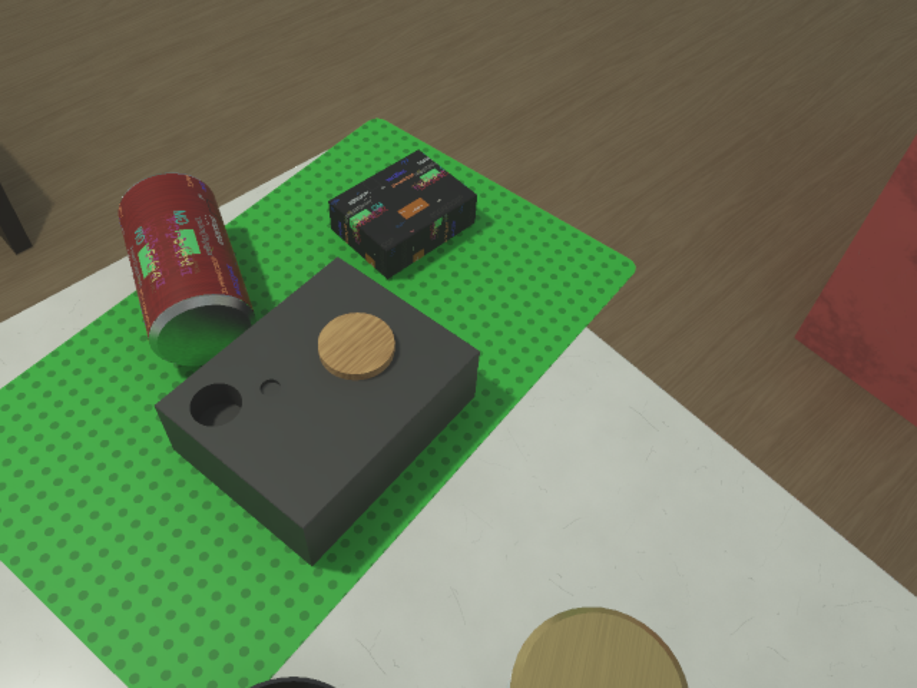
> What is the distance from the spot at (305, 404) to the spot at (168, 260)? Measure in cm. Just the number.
13
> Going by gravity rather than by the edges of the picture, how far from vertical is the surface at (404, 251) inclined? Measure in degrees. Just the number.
0
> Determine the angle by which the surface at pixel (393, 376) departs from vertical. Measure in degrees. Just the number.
89
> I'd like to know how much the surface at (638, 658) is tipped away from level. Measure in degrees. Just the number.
0
